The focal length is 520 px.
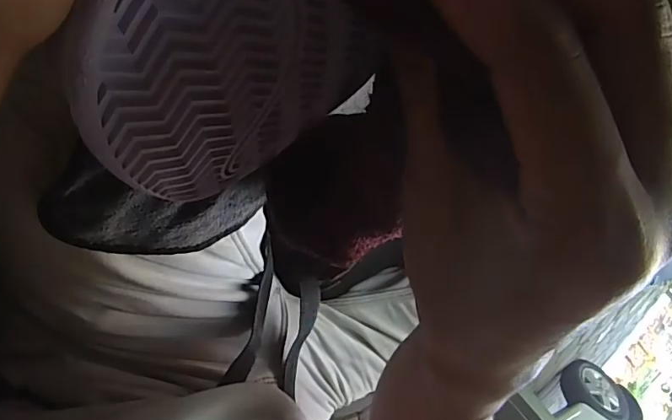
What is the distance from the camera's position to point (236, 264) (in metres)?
0.325

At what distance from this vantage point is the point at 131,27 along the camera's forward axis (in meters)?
0.096

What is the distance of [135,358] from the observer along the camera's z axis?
30.9cm

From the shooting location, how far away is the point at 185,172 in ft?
0.497

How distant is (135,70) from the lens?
105 millimetres
